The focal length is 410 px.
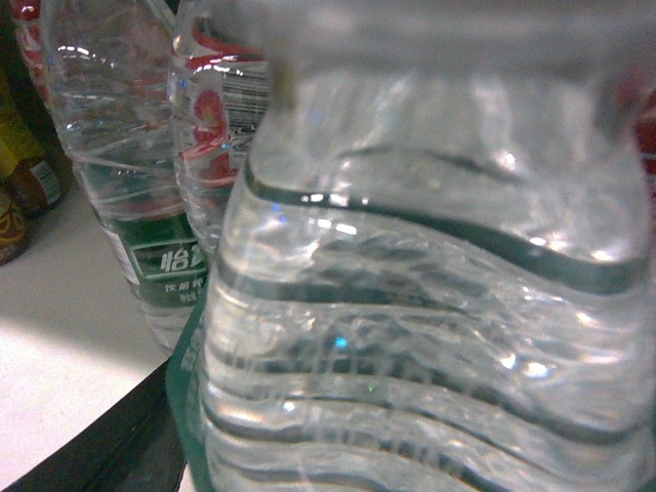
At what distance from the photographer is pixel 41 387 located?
0.803 feet

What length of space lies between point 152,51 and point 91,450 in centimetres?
13.4

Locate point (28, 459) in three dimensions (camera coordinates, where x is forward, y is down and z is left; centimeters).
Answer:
(21.4, 10.8, 16.3)

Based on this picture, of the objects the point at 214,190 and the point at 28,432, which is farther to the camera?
the point at 28,432

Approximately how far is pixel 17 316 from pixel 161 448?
11.38 inches

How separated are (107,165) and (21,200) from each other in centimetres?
25.1

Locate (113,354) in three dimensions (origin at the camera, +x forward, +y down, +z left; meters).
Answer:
(0.262, 0.064, 0.144)

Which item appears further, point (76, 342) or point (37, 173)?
point (37, 173)

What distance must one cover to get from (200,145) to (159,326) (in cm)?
13.3

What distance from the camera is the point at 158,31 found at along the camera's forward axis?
5.67 inches

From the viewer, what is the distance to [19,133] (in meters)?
0.337

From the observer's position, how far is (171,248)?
0.185m

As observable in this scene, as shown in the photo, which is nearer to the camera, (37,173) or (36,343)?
(36,343)

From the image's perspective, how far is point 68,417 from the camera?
231 mm

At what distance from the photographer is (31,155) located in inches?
13.63

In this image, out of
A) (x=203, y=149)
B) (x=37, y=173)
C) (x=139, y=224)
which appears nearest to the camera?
(x=203, y=149)

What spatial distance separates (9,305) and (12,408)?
9.3 centimetres

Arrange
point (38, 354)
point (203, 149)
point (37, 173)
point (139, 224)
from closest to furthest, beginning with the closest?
point (203, 149), point (139, 224), point (38, 354), point (37, 173)

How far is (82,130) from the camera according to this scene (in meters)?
0.158

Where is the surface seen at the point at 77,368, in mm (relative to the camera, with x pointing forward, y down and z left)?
(255, 72, 163)

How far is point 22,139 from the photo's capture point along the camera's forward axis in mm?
338

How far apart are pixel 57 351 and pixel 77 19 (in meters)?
0.212

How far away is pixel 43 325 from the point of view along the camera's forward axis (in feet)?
0.920
